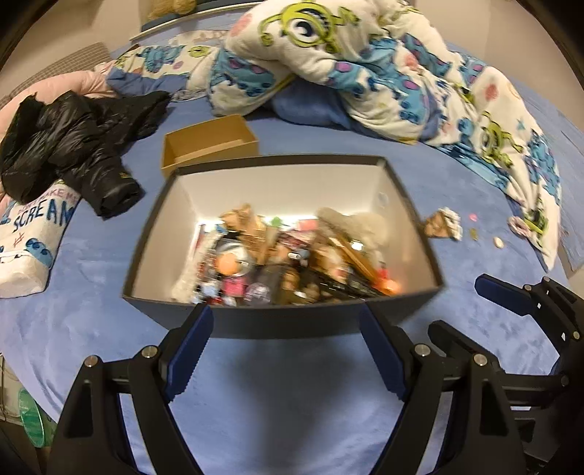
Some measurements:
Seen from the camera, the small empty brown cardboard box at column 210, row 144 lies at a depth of fifty-two centimetres.
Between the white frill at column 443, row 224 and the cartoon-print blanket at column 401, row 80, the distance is forty-three centimetres.
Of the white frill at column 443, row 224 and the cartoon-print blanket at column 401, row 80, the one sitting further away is the cartoon-print blanket.
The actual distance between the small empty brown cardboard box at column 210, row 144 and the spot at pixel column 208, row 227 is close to twenty-nine centimetres.
